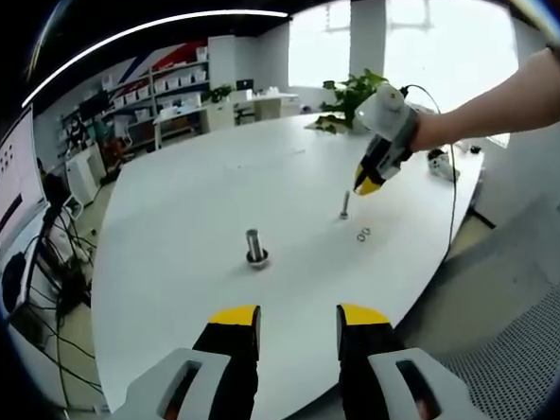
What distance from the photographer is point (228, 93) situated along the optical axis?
2.800 meters

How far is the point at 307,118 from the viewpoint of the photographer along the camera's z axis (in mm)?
1245

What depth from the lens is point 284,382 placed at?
0.563 feet

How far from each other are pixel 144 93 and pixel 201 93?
1.543m

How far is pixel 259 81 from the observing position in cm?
454.1

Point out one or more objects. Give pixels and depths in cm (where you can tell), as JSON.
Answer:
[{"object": "potted plant", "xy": [353, 90], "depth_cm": 85.0}, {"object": "round white table", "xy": [188, 205], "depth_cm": 47.5}, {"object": "grey mesh chair", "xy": [538, 337]}, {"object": "thicker stud", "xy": [255, 247], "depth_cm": 29.5}]

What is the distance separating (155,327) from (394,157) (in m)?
0.451

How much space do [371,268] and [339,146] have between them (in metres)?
0.602

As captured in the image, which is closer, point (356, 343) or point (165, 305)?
point (356, 343)

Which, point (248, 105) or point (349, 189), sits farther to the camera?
point (248, 105)

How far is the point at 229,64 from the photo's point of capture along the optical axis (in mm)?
4042

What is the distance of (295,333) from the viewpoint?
0.226 meters

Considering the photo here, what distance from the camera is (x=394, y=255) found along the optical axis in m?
0.315

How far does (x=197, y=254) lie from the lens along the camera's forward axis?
344mm

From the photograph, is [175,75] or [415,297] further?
[175,75]

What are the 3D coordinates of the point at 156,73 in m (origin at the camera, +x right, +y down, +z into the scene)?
(-3.082, -3.332, 3.333)

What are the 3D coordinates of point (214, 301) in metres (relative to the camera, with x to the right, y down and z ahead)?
(-0.101, 0.136, 0.269)

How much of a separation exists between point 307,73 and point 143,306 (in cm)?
417.4
